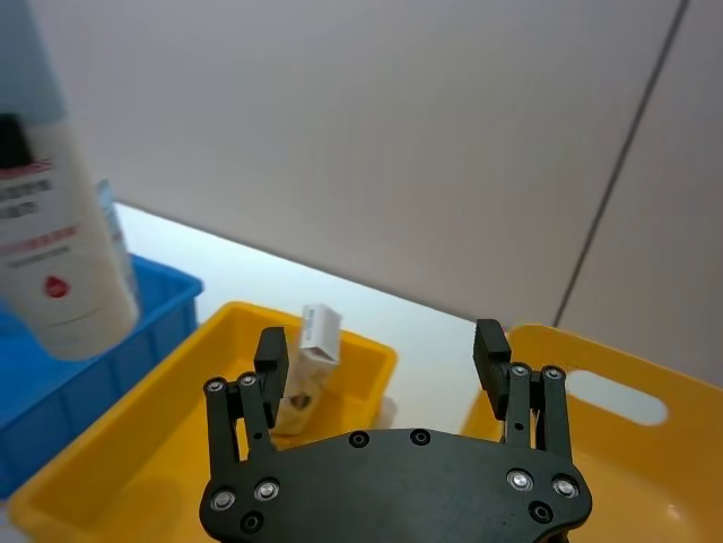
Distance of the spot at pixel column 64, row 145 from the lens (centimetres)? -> Close to 17.7 cm.
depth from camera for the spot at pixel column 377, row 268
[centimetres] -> I'd say 61.5 cm.
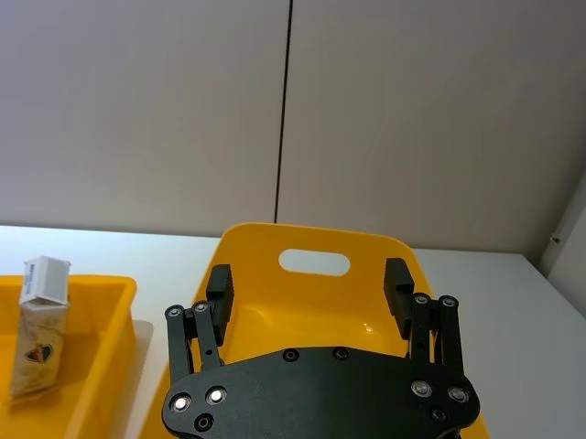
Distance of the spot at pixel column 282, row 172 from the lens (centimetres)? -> Close to 51.4 cm.
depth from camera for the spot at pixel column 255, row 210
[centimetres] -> I'd say 55.5 cm.
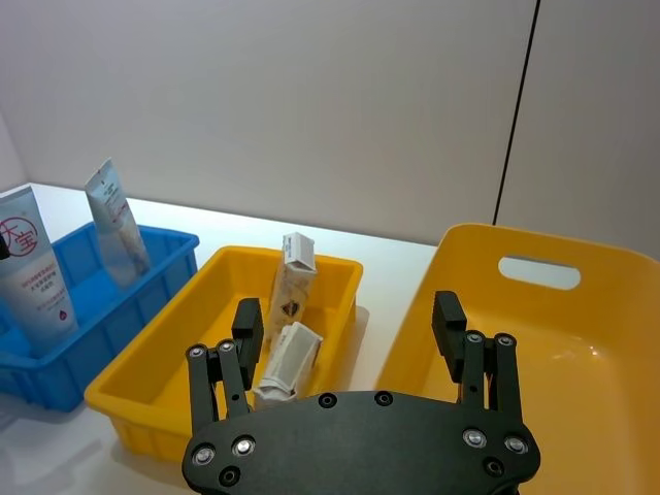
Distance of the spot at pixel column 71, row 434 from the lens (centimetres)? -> Close to 36.0 cm.
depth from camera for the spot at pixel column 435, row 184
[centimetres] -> I'd say 58.7 cm.
